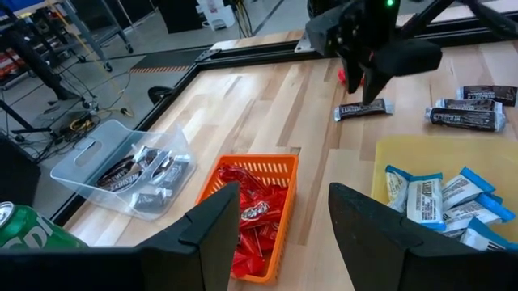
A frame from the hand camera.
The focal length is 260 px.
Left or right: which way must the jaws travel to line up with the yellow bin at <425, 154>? right
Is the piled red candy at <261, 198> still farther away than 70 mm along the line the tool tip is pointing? yes
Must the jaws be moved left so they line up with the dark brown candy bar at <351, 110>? no
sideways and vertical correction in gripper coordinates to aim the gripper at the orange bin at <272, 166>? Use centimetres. right 0.3 cm; down 8.4 cm
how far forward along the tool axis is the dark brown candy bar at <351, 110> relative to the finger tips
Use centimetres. approximately 32.4 cm
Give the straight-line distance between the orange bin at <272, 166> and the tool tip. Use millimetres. approximately 232 mm
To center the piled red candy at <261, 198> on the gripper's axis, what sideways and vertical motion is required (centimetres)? left 1.0 cm; down 10.9 cm
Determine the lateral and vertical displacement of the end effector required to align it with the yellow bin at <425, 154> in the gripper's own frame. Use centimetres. right 17.3 cm; down 5.1 cm
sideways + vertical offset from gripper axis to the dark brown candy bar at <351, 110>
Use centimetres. right 13.5 cm; down 3.2 cm
